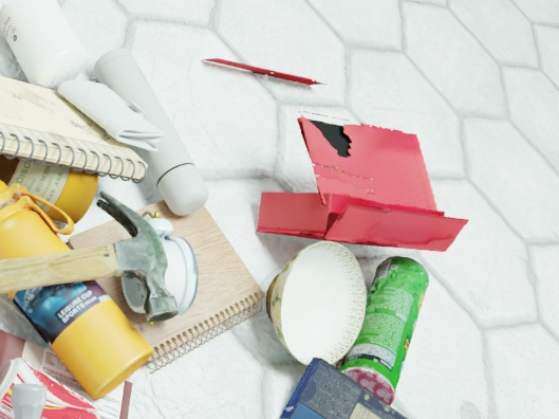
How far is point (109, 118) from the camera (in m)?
1.079
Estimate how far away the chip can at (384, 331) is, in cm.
120.5
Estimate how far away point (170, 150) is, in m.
1.123
